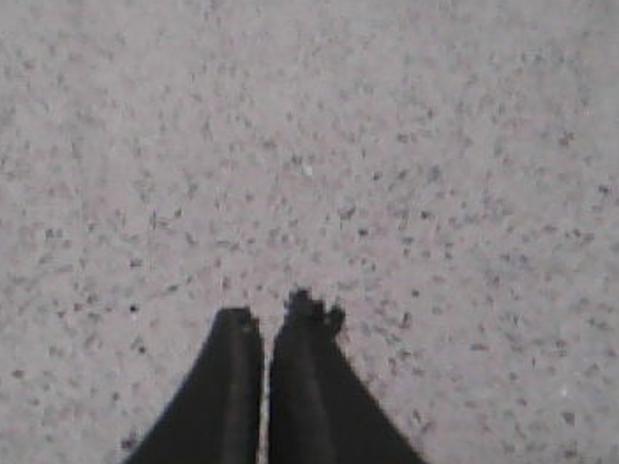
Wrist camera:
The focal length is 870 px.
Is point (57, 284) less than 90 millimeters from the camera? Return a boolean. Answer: false
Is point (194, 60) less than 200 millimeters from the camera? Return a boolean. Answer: false
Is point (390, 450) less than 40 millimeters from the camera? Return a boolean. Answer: false
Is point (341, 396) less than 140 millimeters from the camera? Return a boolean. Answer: true
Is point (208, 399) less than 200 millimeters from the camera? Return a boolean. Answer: true
